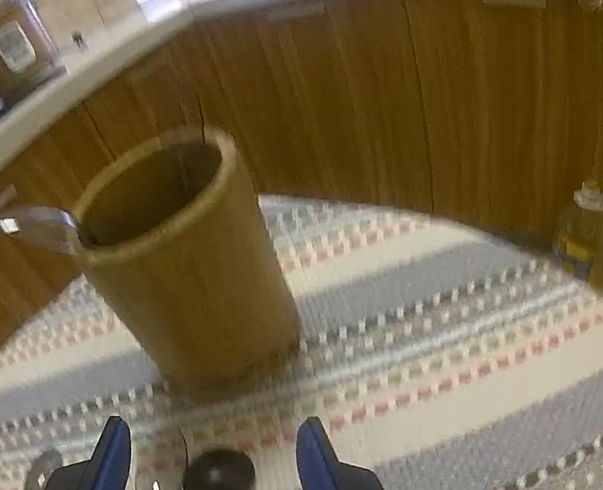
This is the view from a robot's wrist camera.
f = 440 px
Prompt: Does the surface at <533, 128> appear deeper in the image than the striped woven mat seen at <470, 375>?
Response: Yes.

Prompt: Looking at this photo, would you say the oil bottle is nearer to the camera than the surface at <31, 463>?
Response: No.

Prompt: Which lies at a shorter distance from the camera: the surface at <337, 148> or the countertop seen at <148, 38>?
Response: The countertop seen at <148, 38>.

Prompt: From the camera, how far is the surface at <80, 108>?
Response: 28.2 inches.

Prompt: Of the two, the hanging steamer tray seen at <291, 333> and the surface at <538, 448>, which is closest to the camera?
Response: This photo doesn't show any hanging steamer tray.

